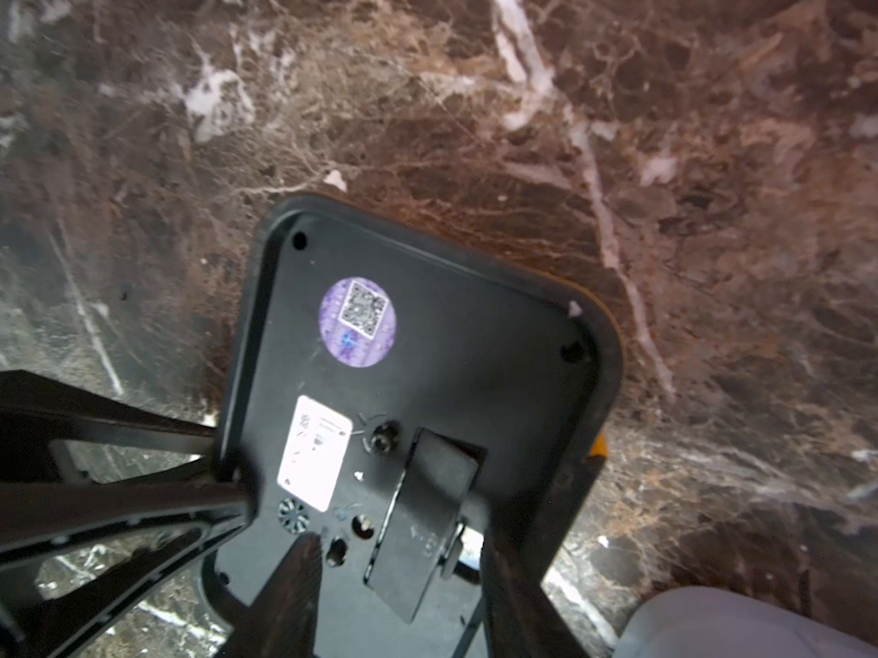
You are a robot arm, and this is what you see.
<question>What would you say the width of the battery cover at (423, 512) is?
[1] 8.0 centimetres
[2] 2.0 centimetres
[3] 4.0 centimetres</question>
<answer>2</answer>
